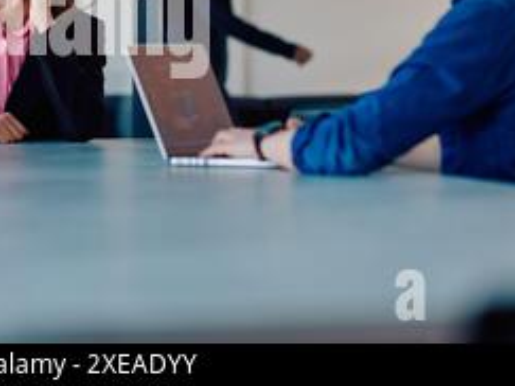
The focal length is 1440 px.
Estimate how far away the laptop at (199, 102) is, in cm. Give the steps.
Edges: (132, 48), (272, 167)
Physical size ≈ 38.1 cm
Size in pixels = √((272 − 132)² + (167 − 48)²) = 184 px
Distance = focal length × physical size ÷ size in pixels = 1440 × 38.1 ÷ 184 = 298.2 cm
